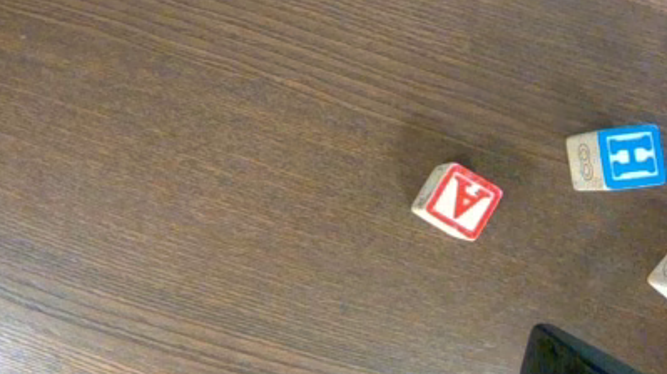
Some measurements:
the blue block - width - 3 cm.
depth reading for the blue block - 27 cm.
